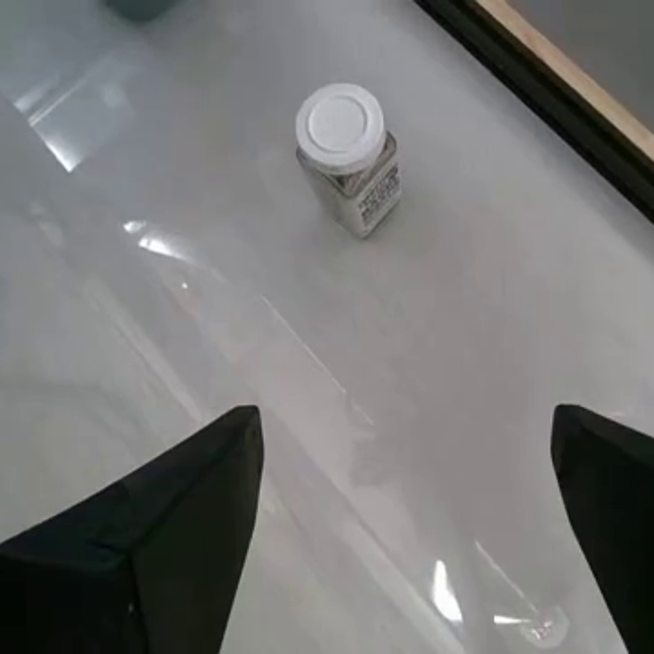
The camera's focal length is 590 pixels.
wrist view, how much up or down to line the jaws with the white-lidded jar at (347, 160)?

To bring the jaws onto the white-lidded jar at (347, 160) vertically in the wrist view, the gripper should travel 3.1 centimeters up.

What is the forward (approach-axis) distance from the jaw tips to the white-lidded jar at (347, 160)?

The approach depth from the fingertips to the white-lidded jar at (347, 160) is about 20.5 centimeters.

From the wrist camera, does the white-lidded jar at (347, 160) show up left or right of the gripper?

The side of the gripper that the white-lidded jar at (347, 160) is on is the left.

